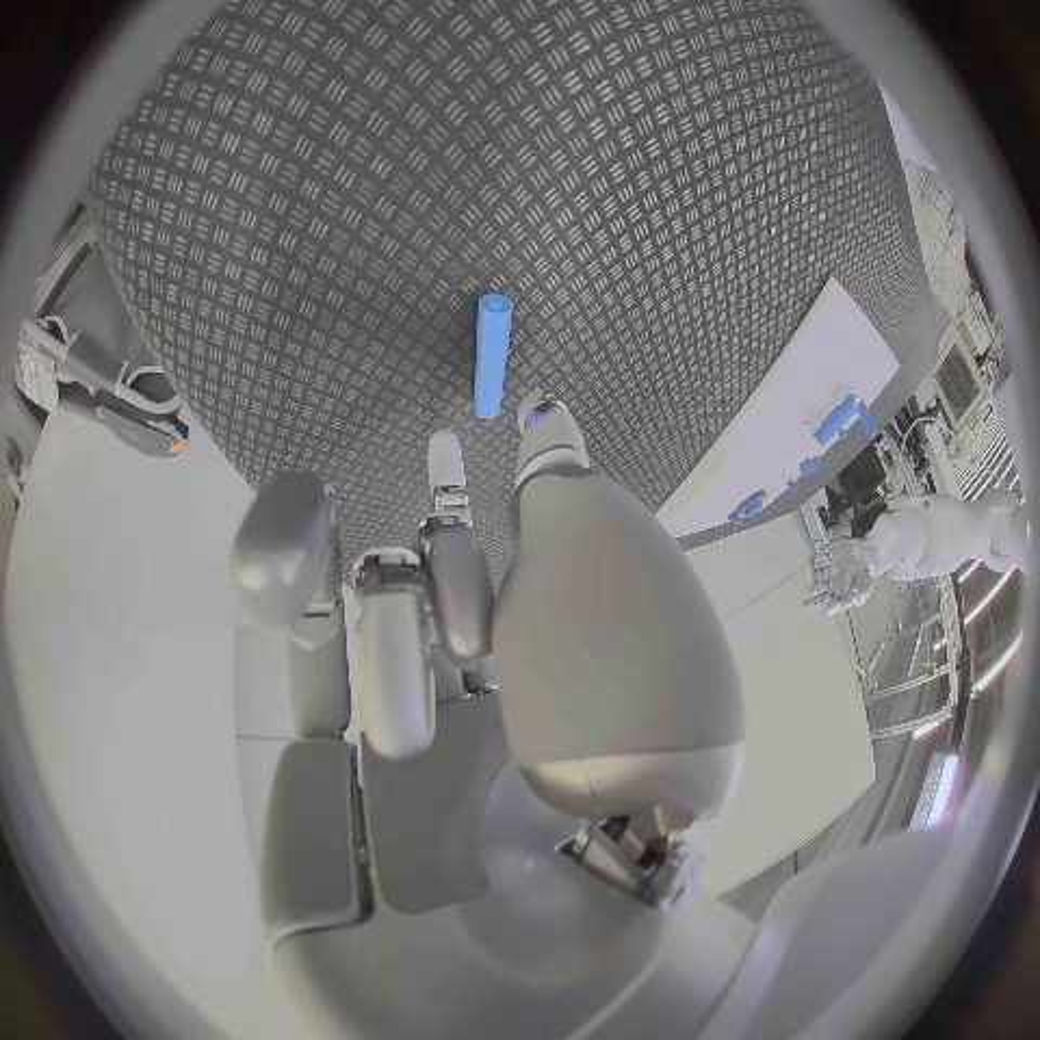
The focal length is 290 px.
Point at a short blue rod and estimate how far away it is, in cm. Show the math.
Pixel: (492, 354)
Endpoints: (490, 417), (495, 293)
Span in pixels = sqrt((495 - 490)**2 + (417 - 293)**2) = 124 px
Physical span ~ 5.1 cm
Depth = focal length * physical span / span in pixels = 290 * 5.1 / 124 = 11.9 cm
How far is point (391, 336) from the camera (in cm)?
11.4
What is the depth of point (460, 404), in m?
0.156
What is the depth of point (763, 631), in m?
0.944
